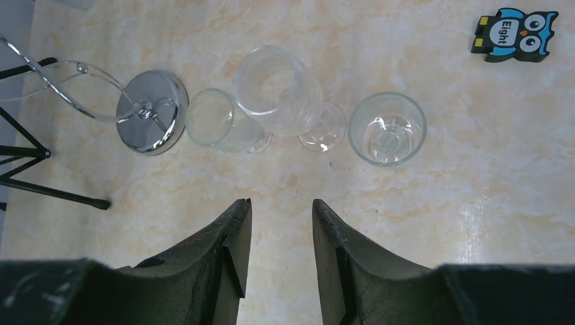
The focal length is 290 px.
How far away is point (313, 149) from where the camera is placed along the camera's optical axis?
1.313 feet

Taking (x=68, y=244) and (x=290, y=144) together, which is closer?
(x=290, y=144)

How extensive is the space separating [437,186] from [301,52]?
0.256 m

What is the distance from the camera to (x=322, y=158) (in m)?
0.395

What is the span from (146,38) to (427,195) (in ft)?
1.769

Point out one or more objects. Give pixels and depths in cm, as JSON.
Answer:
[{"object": "owl toy", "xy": [517, 30], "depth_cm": 31.2}]

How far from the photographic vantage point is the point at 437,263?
1.097 feet

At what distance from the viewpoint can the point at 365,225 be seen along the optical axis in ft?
1.205

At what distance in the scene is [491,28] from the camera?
320mm

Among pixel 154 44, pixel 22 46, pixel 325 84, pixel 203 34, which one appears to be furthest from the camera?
pixel 22 46

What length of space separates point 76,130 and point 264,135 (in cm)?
42.3

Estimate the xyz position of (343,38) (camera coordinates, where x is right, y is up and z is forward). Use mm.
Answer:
(76, 172, 400)

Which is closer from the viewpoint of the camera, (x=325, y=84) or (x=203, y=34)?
(x=325, y=84)

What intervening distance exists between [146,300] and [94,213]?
60.9cm

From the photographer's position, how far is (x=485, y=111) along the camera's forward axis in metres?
0.331

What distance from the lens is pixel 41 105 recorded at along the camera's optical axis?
63.5cm

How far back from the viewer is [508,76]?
32.6cm

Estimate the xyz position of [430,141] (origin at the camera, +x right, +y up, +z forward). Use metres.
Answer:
(0.170, 0.028, 0.349)
